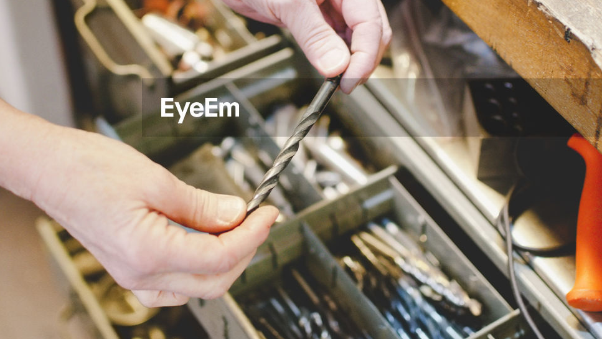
How far away does the metal drill bit near (295, 141) sit from the point where this was shot? Round it. It's 54 centimetres away.
